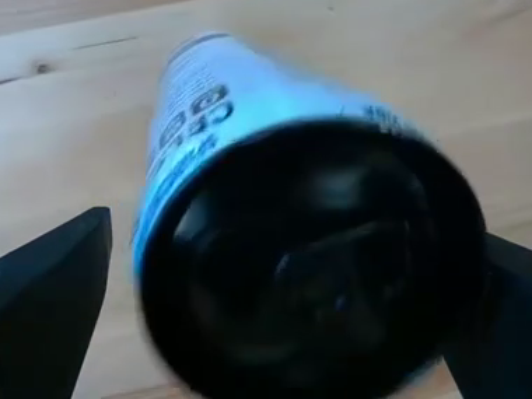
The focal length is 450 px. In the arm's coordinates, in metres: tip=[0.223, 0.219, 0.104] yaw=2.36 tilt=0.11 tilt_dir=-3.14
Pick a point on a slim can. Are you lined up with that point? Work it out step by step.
Slim can: pixel (307, 244)
Where the gripper would land: (257, 230)
Error right in the image ~ 0.000 m
Error up in the image ~ 0.017 m, after correcting for the viewing angle (in raw pixels, the point is below the landing spot)
Image right, in the arm's axes = (cos(yaw), sin(yaw)) = (cos(2.36), sin(2.36)) = (-0.710, 0.704)
Image up, in the arm's axes = (-sin(yaw), cos(yaw)) = (-0.704, -0.710)
Move = error right * image right + error up * image up = 0.000 * (-0.710, 0.704) + 0.017 * (-0.704, -0.710) = (-0.012, -0.012) m
Goal = tip + move = (0.223, 0.219) + (-0.012, -0.012) = (0.211, 0.207) m
Distance to move = sqrt((-0.012)**2 + (-0.012)**2) = 0.017 m
Lined up (within 0.02 m)? 0.017 < 0.02, so yes
